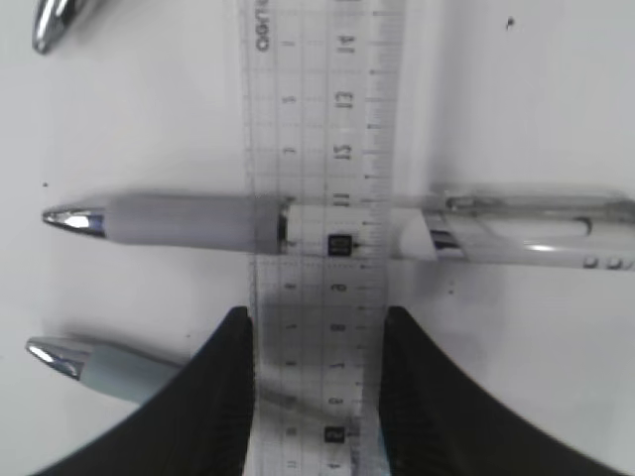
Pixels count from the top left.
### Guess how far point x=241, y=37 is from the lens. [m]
0.100 m

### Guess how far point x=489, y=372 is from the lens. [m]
0.124 m

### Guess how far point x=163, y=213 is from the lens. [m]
0.108 m

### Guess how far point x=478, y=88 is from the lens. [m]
0.101 m

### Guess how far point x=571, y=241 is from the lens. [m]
0.105 m

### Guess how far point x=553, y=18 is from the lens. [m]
0.096 m

